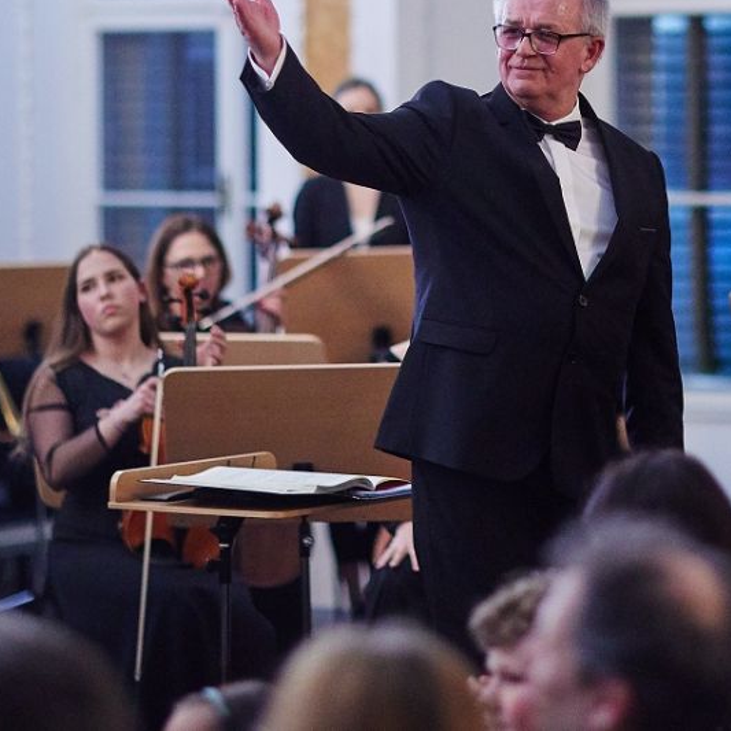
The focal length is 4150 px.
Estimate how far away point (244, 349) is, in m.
9.109
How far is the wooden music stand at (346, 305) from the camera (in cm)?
1026.6
